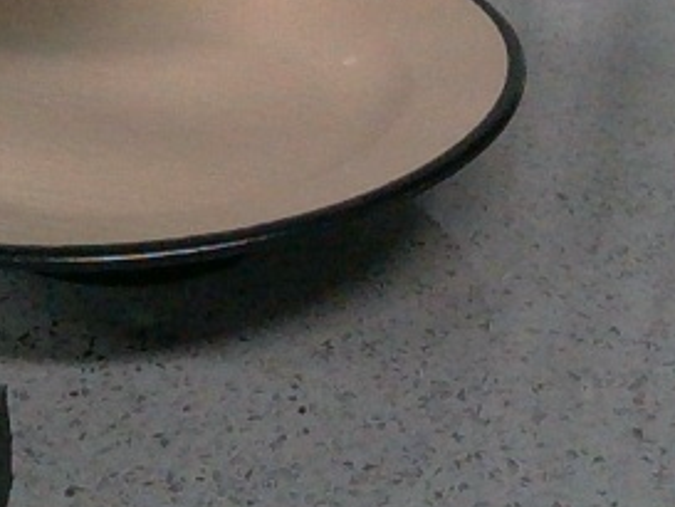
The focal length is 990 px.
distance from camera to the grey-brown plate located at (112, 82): 31.9 cm
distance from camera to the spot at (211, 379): 23.1 cm
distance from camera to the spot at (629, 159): 32.8 cm
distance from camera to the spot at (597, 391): 23.2 cm
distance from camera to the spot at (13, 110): 30.0 cm
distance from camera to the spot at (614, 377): 23.6 cm
